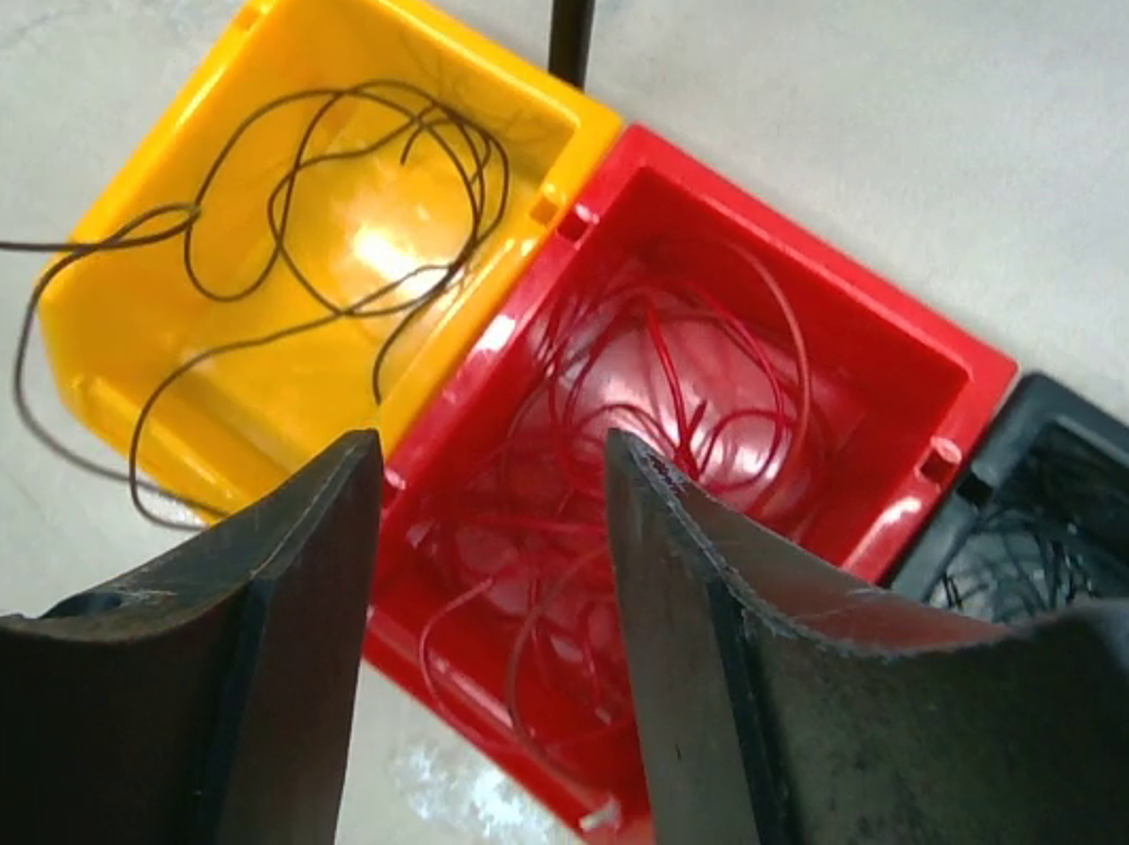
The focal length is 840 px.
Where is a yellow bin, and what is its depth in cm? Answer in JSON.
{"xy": [253, 411], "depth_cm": 31.4}
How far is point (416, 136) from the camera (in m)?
0.318
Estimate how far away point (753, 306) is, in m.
0.261
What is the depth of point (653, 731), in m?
0.103
